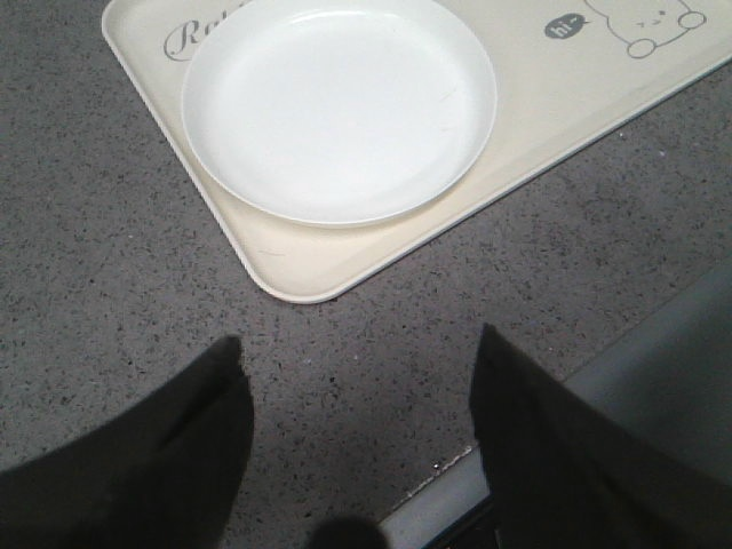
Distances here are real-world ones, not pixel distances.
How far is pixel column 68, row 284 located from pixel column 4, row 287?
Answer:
My estimate is 34 mm.
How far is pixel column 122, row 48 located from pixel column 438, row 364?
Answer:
My estimate is 287 mm.
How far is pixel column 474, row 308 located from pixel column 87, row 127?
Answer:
My estimate is 257 mm.
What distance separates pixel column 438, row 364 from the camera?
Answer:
Around 277 mm.
